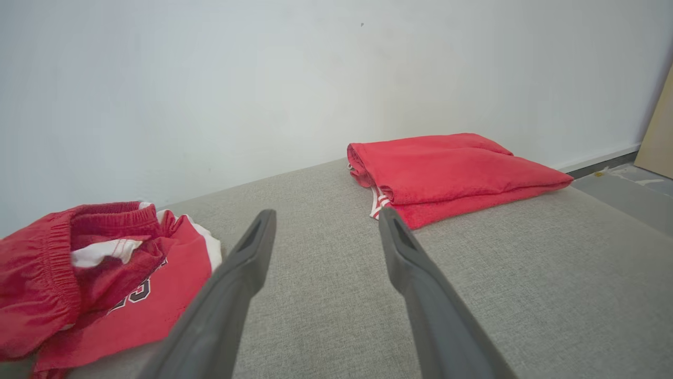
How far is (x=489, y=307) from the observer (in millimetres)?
173

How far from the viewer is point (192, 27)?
17.28 inches

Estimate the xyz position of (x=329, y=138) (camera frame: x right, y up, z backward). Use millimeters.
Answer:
(-22, 157, -576)

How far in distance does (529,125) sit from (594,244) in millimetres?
591

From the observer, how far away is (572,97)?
25.42 inches

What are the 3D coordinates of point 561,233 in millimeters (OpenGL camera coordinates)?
(192, -22, -218)

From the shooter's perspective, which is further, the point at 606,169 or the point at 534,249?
the point at 606,169

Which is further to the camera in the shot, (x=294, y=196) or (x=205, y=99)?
(x=205, y=99)

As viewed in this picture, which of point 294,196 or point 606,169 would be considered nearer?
point 294,196

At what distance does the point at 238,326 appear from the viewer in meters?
0.071

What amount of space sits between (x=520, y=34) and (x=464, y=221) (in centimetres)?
56.9

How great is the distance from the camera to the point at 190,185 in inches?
22.18

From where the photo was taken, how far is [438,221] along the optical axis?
9.87 inches

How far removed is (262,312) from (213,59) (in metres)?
0.480

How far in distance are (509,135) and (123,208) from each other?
796mm

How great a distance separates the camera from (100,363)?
0.173m

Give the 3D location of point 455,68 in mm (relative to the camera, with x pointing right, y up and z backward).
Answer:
(253, 306, -557)

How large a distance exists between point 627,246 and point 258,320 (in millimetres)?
293

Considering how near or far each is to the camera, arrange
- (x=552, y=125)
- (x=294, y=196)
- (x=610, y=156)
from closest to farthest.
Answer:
(x=294, y=196)
(x=552, y=125)
(x=610, y=156)

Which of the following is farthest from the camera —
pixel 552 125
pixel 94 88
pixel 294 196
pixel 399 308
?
pixel 552 125

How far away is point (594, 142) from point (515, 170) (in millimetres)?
744

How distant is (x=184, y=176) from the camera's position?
55.1 centimetres

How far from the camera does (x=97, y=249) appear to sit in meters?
0.202
